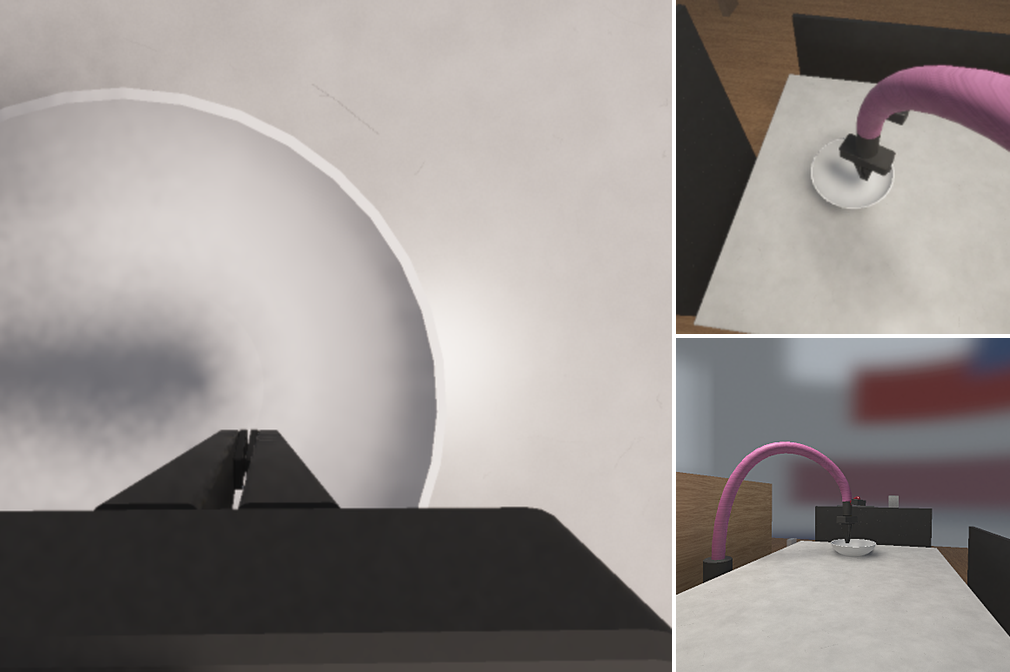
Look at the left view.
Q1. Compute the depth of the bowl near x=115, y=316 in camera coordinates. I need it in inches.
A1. 7.5 inches

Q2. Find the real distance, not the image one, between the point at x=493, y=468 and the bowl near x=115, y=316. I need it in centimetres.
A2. 16.4 centimetres

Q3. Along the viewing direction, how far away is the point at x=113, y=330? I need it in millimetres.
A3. 190 millimetres

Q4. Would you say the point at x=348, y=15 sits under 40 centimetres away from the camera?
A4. yes

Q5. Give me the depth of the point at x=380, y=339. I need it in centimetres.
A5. 18.1 centimetres

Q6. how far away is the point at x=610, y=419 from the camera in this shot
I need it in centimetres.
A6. 22.9 centimetres

